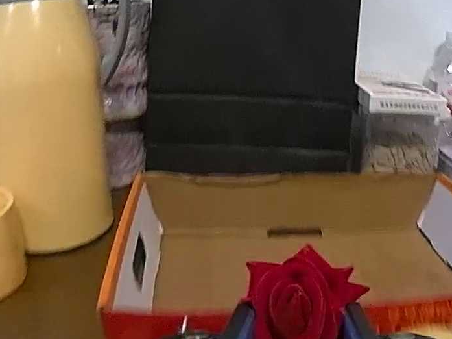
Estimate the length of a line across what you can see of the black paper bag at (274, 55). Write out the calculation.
Physical size ≈ 25.5 cm
Edges: (146, 53), (356, 57)
Size in the image = √((356 - 146)² + (57 - 53)²) = 210 px
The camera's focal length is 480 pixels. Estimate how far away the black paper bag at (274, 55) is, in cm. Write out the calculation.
Distance = focal length · physical size / size in the image = 480 · 25.5 / 210 = 58.3 cm
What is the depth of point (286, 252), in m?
0.49
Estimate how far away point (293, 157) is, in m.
0.61
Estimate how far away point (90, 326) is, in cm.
35.6
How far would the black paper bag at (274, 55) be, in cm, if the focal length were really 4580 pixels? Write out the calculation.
Distance = focal length · physical size / size in the image = 4580 · 25.5 / 210 = 556.1 cm
